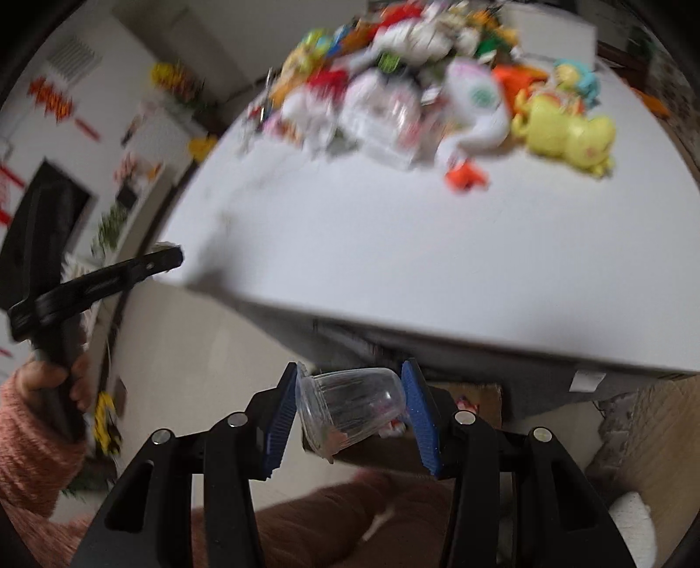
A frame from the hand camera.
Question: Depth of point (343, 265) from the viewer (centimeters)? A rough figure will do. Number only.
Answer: 20

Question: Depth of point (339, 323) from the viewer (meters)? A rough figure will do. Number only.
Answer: 0.21

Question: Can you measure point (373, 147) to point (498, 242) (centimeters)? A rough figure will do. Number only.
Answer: 14

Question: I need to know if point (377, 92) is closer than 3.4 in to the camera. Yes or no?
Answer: No

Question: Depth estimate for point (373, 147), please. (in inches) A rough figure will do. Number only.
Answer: 8

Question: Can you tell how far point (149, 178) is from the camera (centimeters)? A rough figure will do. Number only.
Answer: 178

